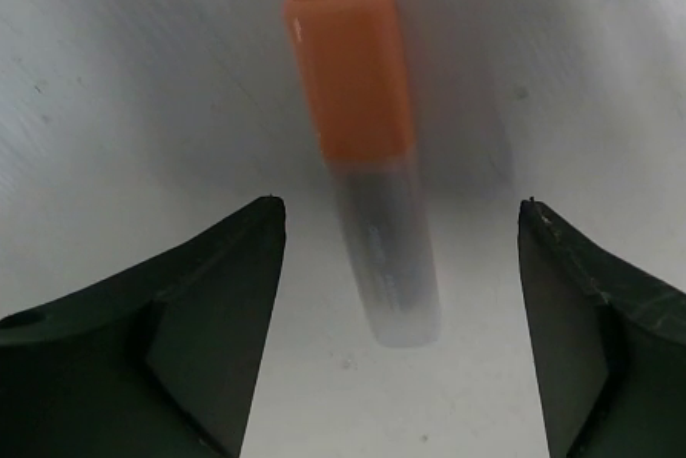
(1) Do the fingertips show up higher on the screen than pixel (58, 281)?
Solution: Yes.
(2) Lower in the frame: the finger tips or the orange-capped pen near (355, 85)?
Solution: The finger tips.
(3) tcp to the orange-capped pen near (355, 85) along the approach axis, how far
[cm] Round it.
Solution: ~1 cm.
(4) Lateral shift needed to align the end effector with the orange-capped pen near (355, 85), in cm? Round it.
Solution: 1 cm to the left.
